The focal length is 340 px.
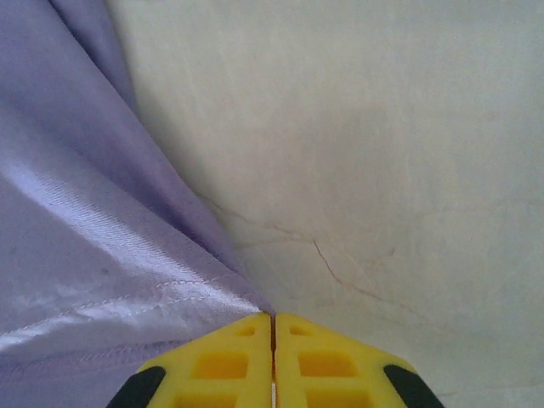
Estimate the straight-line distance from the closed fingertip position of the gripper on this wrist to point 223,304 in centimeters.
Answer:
2.2

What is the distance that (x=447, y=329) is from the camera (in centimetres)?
10.1

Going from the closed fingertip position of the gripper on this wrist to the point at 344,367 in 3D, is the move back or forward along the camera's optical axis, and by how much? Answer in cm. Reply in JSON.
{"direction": "back", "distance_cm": 2.3}

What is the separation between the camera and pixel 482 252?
0.314ft

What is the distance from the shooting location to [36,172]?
0.11 meters

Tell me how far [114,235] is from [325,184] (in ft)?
0.23

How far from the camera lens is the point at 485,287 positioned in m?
0.10

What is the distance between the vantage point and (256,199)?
0.11 metres

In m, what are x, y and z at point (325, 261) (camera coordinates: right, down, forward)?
(0.018, 0.018, 0.106)

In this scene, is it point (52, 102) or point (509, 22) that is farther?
point (52, 102)

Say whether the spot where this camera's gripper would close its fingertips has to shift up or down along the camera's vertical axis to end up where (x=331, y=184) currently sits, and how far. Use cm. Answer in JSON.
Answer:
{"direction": "up", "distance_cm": 4.1}

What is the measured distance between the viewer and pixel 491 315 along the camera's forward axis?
98mm

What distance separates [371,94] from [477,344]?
0.267 ft

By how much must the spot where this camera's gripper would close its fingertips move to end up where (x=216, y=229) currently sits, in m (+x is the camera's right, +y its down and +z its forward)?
(-0.018, -0.027, 0.016)

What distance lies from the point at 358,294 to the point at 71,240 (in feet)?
0.32

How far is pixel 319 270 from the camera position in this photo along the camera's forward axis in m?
0.11

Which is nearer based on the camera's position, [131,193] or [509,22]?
[509,22]

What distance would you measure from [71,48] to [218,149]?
58 millimetres

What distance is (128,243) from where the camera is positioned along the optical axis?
0.11 metres

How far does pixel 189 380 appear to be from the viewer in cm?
6.0

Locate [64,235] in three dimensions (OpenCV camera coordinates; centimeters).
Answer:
(-7.0, 1.0, 11.5)

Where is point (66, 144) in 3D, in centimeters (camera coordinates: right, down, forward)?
(-6.8, -2.0, 11.2)

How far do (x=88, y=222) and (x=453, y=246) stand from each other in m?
0.11

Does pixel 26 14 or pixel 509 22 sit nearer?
pixel 509 22

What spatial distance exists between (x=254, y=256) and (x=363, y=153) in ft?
0.15
